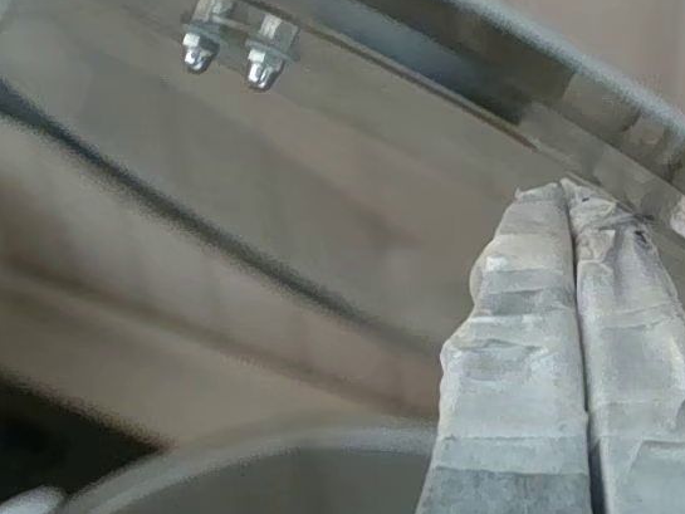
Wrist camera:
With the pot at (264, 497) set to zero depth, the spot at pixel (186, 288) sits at twenty-three centimetres.
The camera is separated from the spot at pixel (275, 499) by forty-one centimetres.
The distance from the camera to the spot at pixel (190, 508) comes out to thirty-nine centimetres.
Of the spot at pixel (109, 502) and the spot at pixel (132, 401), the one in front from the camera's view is the spot at pixel (109, 502).
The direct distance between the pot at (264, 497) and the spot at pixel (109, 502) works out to seven centimetres.
